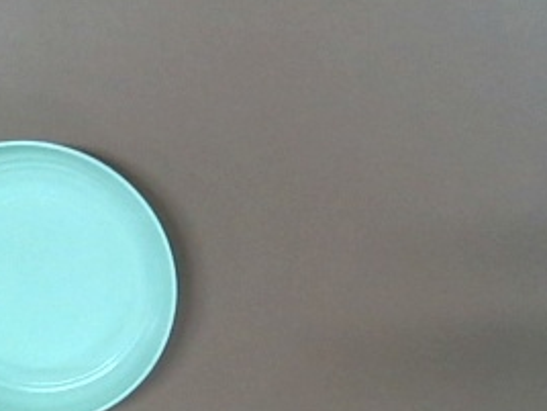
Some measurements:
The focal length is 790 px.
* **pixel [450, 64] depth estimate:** 0.533 metres
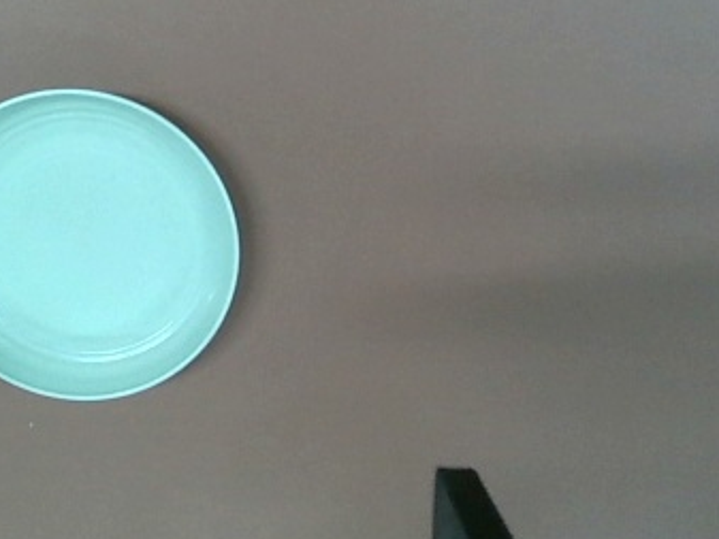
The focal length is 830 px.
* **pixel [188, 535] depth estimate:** 0.586 metres
